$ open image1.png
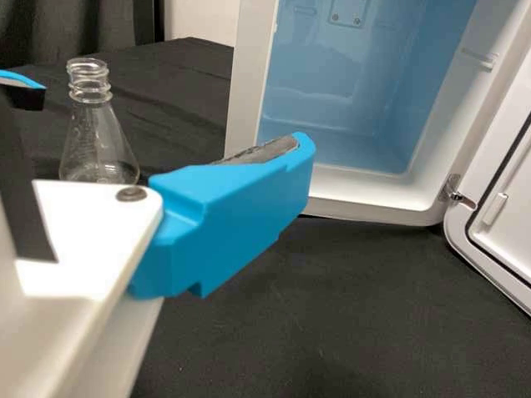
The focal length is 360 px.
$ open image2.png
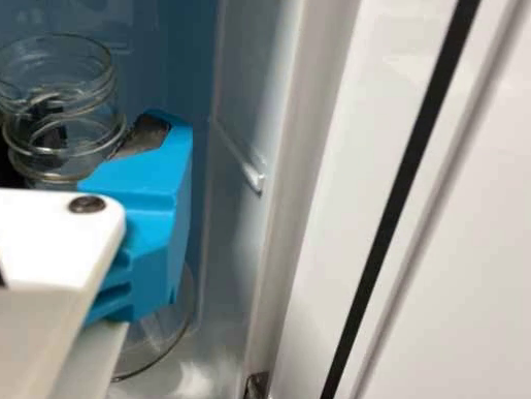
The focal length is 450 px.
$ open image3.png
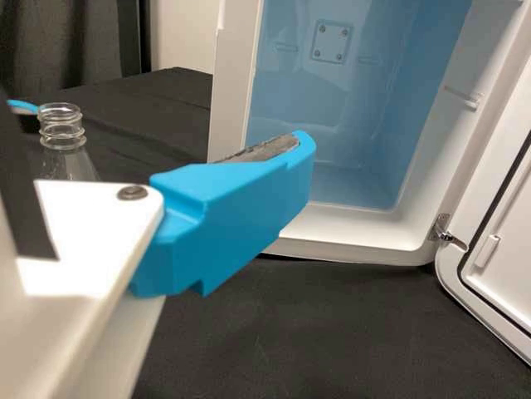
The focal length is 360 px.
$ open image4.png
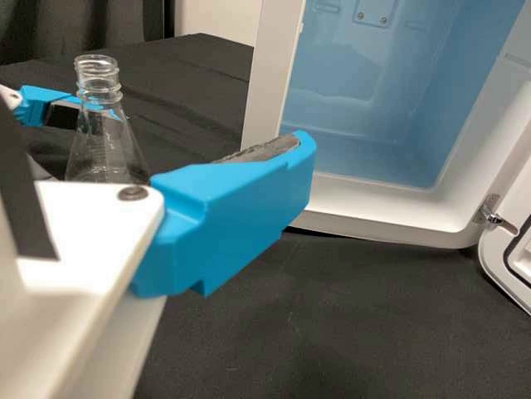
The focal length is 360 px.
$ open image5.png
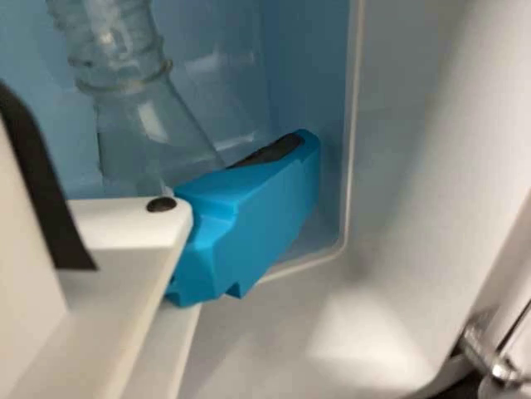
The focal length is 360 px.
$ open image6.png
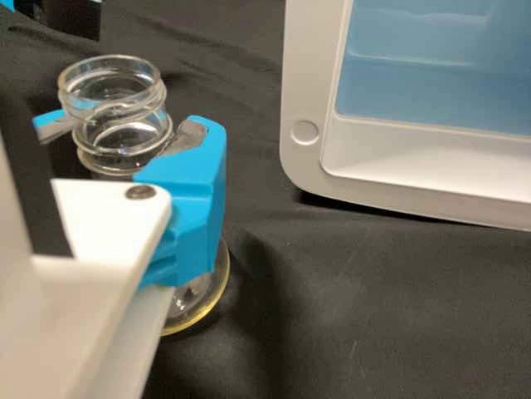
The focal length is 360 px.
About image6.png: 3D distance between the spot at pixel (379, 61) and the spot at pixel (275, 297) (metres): 0.287
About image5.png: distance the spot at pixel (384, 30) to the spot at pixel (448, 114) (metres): 0.033
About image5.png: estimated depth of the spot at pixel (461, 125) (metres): 0.093
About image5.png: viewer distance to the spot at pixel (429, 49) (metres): 0.095
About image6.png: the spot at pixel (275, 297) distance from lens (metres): 0.224
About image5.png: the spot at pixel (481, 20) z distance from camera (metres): 0.081
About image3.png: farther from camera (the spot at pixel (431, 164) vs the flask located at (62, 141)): spot at pixel (431, 164)
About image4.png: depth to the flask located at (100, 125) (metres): 0.261
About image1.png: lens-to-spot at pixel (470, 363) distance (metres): 0.296
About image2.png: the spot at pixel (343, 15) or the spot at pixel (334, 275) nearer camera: spot at pixel (343, 15)
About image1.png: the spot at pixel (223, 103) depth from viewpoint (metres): 0.690
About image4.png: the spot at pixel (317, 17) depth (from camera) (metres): 0.427
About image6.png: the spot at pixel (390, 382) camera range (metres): 0.188
